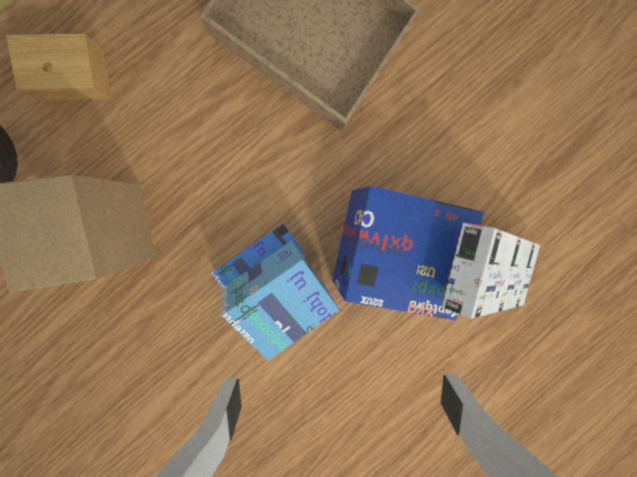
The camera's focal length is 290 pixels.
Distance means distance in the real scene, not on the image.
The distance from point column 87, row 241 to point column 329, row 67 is 266 millimeters.
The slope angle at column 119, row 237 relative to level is 90°.
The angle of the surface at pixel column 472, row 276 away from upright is 36°.
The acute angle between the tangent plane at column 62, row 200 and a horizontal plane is 0°.
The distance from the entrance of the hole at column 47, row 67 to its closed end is 5 millimeters.
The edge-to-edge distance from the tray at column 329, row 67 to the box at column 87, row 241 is 162 millimeters.
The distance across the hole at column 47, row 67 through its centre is 8 millimeters.
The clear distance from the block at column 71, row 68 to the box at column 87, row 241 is 85 millimeters.
